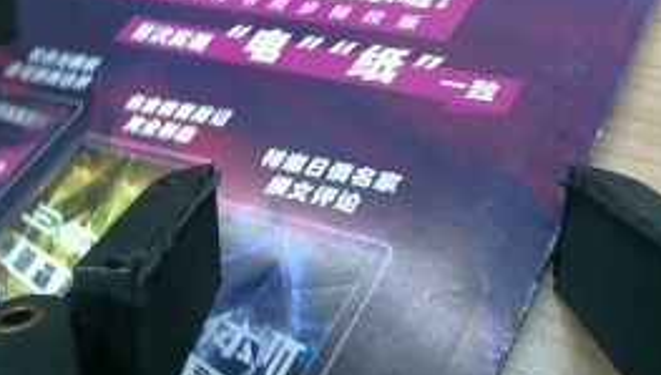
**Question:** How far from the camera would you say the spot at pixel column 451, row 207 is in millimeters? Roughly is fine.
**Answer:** 108

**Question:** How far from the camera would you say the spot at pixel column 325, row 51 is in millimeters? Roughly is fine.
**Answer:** 138

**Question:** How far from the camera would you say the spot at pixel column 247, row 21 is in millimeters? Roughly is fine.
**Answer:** 150

